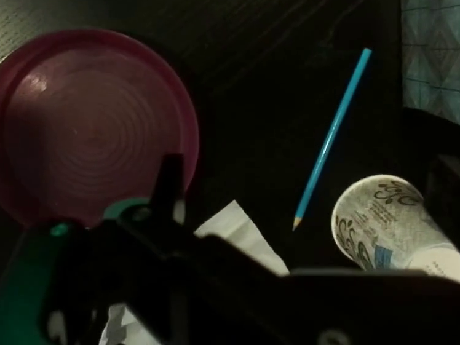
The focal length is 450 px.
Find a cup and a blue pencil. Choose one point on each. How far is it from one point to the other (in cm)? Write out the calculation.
Cup: at (389, 236), depth ≈ 33.1 cm
Blue pencil: at (367, 51), depth ≈ 38.7 cm
Difference across the image ≈ 14.4 cm
Depth difference = 38.7 - 33.1 = 5.6 cm
Total distance = √(difference across the image² + depth difference²) = √(14.4² + 5.6²) = 15.5 cm
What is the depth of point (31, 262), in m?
0.096
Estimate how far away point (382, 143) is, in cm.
40.2
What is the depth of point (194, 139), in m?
0.378
